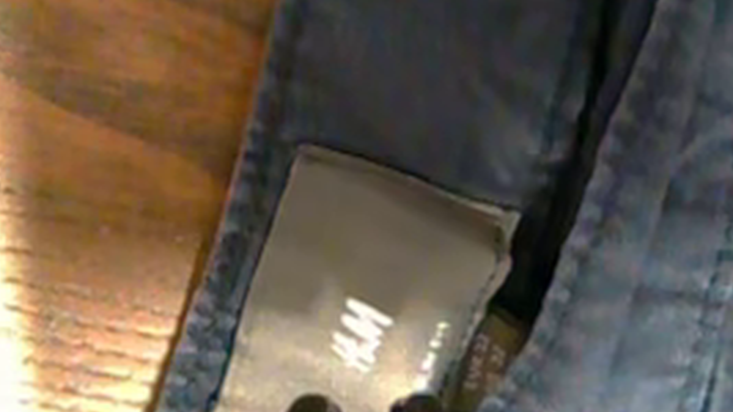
Measure how far the grey label at column 361, row 303 and the spot at column 533, row 204 are from each other. Measure in cm. Tell me briefly. roughly 2.6 cm
Is the gap between the camera and the grey label at column 361, row 303 smaller than 20 cm? Return a boolean. true
Estimate, in the real 3D scene, the distance from the spot at column 336, row 350 to the spot at column 437, row 339. Measure in cm. Tell me briefly. About 1.3 cm.
Estimate the distance between the camera and the spot at column 717, row 116. Measure in cm. Answer in a sentence. The depth is 12.3 cm.
Please report the distance between the lens and the spot at column 726, row 6. Measure in cm. Tell me briefly. Somewhere near 11.9 cm.
how far is it the spot at column 726, row 6 to the spot at column 717, row 116
Measure in cm. Tell me briefly. Somewhere around 1.5 cm.
In this picture, how far from the camera is the spot at column 679, row 61, in cm? Answer in a sentence. I'd say 11.9 cm.
Please give distance of the spot at column 78, row 350 from the spot at column 679, row 61. Measure in cm. Tell me briefly. Roughly 8.8 cm in a straight line.
